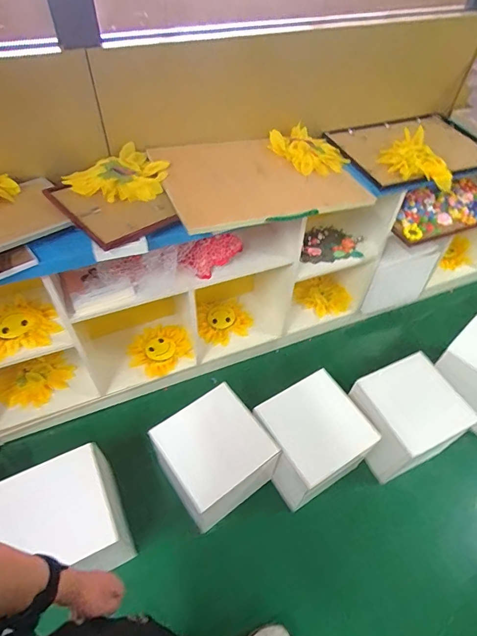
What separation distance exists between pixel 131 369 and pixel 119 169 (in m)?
0.801

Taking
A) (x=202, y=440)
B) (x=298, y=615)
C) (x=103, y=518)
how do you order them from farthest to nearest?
(x=298, y=615) > (x=202, y=440) > (x=103, y=518)

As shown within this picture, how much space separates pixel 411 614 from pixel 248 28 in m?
1.973

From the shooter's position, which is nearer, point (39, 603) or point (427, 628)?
point (39, 603)

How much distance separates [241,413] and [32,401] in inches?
33.46

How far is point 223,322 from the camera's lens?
1.772m

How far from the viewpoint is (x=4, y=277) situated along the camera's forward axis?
0.973 metres

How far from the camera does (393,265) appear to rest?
1689 millimetres

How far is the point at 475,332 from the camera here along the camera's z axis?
1531 mm

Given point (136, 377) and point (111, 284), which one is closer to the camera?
point (111, 284)

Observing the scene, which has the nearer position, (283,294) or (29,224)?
(29,224)

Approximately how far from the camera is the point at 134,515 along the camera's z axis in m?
1.544

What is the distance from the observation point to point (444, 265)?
2.055m

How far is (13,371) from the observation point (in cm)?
163.0

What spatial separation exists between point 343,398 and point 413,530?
60.0cm

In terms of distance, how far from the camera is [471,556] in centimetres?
138.1

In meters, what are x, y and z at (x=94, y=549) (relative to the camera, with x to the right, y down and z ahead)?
(-0.389, 0.626, 1.063)

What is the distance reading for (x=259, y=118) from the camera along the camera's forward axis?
1575 millimetres

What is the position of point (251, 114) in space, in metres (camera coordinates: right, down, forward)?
(0.053, -0.805, 1.558)

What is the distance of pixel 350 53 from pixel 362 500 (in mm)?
1623

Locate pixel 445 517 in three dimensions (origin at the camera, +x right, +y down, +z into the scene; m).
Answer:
(0.762, 0.733, 1.445)

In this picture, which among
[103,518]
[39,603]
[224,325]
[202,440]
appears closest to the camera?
[39,603]

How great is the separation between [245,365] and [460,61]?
1494 millimetres
